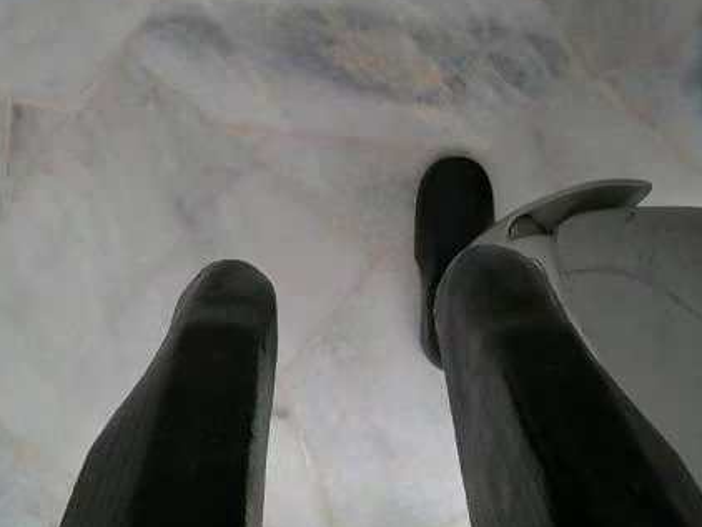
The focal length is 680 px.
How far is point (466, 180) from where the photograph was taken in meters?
0.61

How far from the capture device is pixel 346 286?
0.65 metres

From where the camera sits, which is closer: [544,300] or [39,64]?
[544,300]

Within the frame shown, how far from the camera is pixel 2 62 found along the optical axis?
2.037 feet

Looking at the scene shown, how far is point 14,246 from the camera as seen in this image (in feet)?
2.11

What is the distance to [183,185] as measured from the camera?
0.63m

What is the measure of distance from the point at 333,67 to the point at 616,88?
0.842 feet

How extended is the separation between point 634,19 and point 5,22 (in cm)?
58.1

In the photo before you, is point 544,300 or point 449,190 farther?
point 449,190

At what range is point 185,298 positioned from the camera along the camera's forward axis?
0.09m

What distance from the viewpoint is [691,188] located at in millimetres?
633

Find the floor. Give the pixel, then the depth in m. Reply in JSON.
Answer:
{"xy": [24, 93], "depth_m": 0.624}

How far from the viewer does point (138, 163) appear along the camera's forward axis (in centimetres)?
63.1

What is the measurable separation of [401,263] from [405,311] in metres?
0.05

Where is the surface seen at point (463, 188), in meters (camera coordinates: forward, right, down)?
(0.611, 0.100, -0.067)

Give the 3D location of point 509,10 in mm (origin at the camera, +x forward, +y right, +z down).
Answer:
(613, 143, -229)

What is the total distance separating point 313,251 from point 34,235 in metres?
0.27
